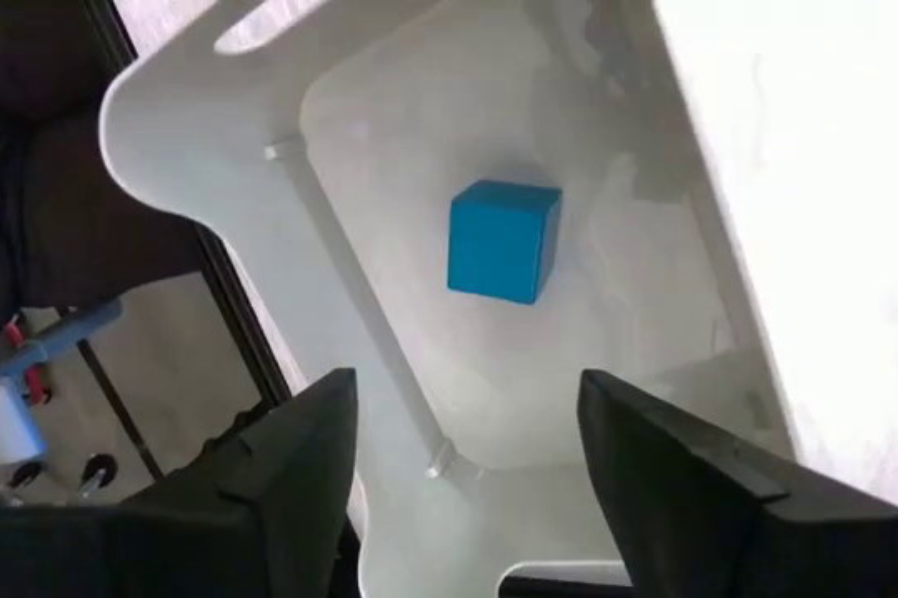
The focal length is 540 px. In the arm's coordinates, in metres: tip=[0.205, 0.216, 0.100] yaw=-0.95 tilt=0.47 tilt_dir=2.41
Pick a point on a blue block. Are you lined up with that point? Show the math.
Blue block: at (503, 214)
Where the gripper would land: (580, 244)
Offset right in the image: about -0.018 m
Offset up in the image: about 0.016 m
Image right, in the arm's axes = (cos(yaw), sin(yaw)) = (cos(-0.95), sin(-0.95)) = (0.582, -0.813)
Image up, in the arm's axes = (-sin(yaw), cos(yaw)) = (0.813, 0.582)
Move = offset right * image right + offset up * image up = -0.018 * (0.582, -0.813) + 0.016 * (0.813, 0.582) = (0.003, 0.024) m
New position = tip + move = (0.205, 0.216) + (0.003, 0.024) = (0.208, 0.240) m
Distance to move = sqrt(0.003^2 + 0.024^2) = 0.024 m
Lined up (within 0.02 m)? 0.024 >= 0.02, so no
